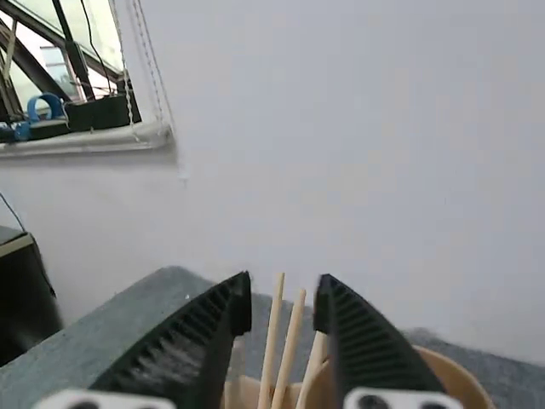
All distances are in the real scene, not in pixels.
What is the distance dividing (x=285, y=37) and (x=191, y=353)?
1.225 feet

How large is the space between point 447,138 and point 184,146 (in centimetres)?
35.0

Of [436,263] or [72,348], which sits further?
[72,348]

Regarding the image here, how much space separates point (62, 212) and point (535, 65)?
0.885 metres

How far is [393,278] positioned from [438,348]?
8.7 cm

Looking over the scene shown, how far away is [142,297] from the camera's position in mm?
651

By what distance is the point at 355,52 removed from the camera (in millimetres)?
367

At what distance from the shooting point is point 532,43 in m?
0.290

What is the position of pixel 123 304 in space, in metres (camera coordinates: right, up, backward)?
(-0.243, -0.174, -0.648)

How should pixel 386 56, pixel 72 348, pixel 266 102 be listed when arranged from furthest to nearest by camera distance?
pixel 72 348 > pixel 266 102 > pixel 386 56

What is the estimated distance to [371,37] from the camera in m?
0.353

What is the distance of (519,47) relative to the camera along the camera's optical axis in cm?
29.5

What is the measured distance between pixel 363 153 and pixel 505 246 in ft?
0.520

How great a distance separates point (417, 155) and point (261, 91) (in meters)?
0.187

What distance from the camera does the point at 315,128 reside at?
0.425 metres

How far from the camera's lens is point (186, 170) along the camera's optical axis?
0.577m

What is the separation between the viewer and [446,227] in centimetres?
38.8

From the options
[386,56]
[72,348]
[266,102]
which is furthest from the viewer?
[72,348]

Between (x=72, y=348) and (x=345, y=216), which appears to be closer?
(x=345, y=216)

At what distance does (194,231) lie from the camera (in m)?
0.629

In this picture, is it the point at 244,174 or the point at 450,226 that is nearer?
the point at 450,226

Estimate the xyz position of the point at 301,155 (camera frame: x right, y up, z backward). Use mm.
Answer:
(38, 52, -450)

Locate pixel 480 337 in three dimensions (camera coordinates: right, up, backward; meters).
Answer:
(0.227, -0.147, -0.416)
